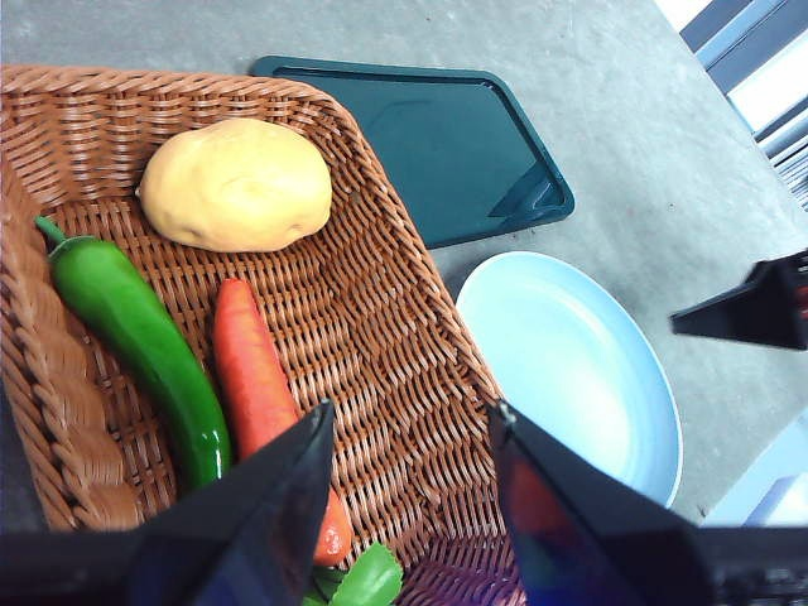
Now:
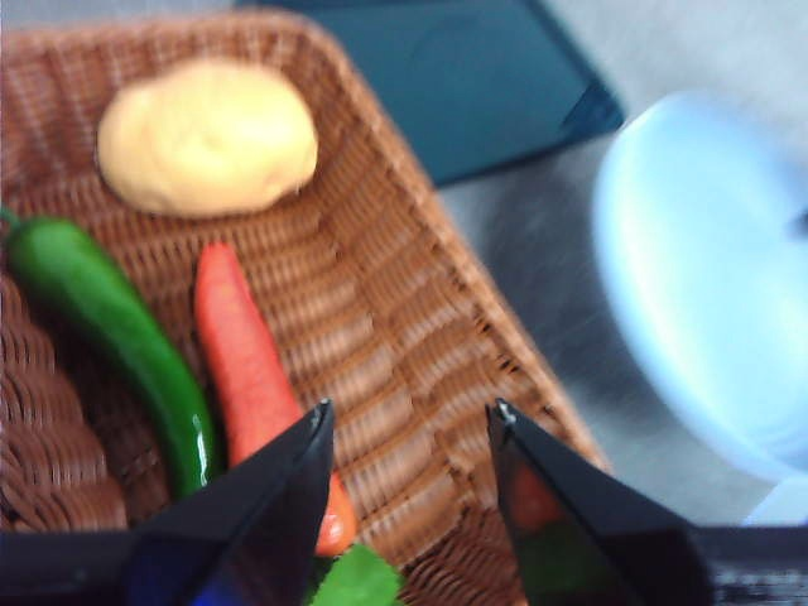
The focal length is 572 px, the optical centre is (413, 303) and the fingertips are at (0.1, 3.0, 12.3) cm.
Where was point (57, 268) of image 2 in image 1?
[102, 284]
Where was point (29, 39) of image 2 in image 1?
[93, 73]
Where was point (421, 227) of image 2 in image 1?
[418, 279]
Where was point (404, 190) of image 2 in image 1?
[406, 245]
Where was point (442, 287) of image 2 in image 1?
[432, 334]
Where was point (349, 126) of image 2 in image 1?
[360, 185]
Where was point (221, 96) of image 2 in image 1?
[259, 148]
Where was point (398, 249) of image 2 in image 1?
[394, 296]
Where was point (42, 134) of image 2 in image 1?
[85, 160]
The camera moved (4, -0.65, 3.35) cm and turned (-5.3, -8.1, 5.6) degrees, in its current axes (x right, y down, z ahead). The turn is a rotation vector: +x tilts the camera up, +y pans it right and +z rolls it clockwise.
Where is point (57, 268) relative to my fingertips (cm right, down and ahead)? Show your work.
In image 1: (102, 284)
Lens distortion: small
Without the rotation = (102, 284) rotated by (5.3, 8.1, -5.6) degrees = (196, 259)
Disparity in x = 196 - 57 = 139 px
Pixels from centre = 196 - 413 = -217 px
Depth = (focal length * move right - pixels from centre * move ahead) / disparity = (572 * 4 - (-217) * 3.35) / 139 = (2288 - (-726.95)) / 139 = 3014.95 / 139 = 21.7 cm
Right of the camera = (x - centre x) * depth / focal length = (57 - 413) * 21.7 / 572 = -13.5 cm
Down from the camera = (y - centre y) * depth / focal length = (268 - 303) * 21.7 / 572 = -1.3 cm
From the fingertips = (right, down, depth) - fingertips = (-13.5, -1.3, 21.7) - (0.1, 3.0, 12.3) = (-13.6, -4.3, 9.4) cm
Would the fingertips close on that exact spot? no
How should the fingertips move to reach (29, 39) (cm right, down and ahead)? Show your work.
In image 1: (93, 73)
Lens distortion: small
Without the rotation = (93, 73) rotated by (5.3, 8.1, -5.6) degrees = (160, 56)
Disparity in x = 160 - 29 = 131 px
Pixels from centre = 160 - 413 = -253 px
Depth = (focal length * move right - pixels from centre * move ahead) / disparity = (572 * 4 - (-253) * 3.35) / 131 = (2288 - (-847.55)) / 131 = 3135.55 / 131 = 23.9 cm
Right of the camera = (x - centre x) * depth / focal length = (29 - 413) * 23.9 / 572 = -16.0 cm
Down from the camera = (y - centre y) * depth / focal length = (39 - 303) * 23.9 / 572 = -11.0 cm
From the fingertips = (right, down, depth) - fingertips = (-16.0, -11.0, 23.9) - (0.1, 3.0, 12.3) = (-16.1, -14.0, 11.6) cm
Would the fingertips close on that exact spot? no
